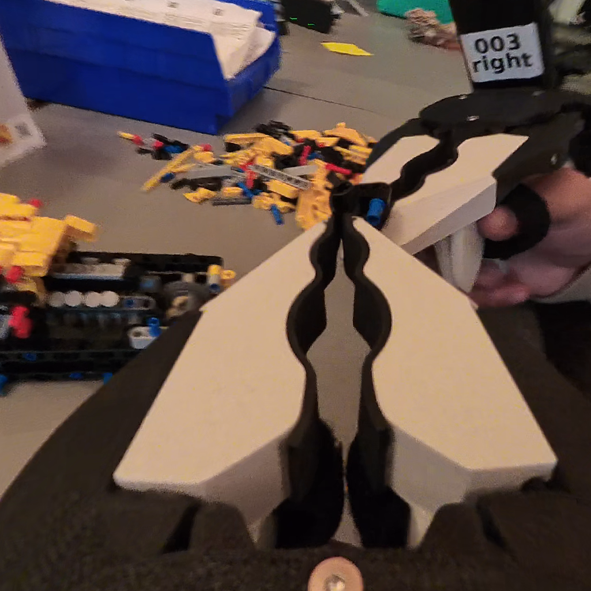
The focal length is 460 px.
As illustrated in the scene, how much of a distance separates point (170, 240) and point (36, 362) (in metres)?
0.132

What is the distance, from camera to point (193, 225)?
14.44 inches

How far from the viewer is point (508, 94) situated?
23.1 cm

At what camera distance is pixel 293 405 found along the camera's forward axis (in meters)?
0.077

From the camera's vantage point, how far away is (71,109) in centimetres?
50.5

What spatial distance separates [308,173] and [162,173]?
12.7 cm

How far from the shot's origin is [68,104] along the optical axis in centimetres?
51.0

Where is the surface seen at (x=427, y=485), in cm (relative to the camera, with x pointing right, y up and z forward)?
(2.0, -2.8, 6.9)

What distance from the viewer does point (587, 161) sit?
94.8 centimetres

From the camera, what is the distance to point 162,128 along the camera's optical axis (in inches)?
19.57

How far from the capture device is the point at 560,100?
0.207m

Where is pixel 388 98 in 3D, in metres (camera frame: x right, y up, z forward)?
(0.142, 0.297, 0.660)

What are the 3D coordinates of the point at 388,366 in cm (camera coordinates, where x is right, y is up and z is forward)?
(1.7, -1.2, 8.2)

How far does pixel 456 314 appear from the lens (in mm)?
92
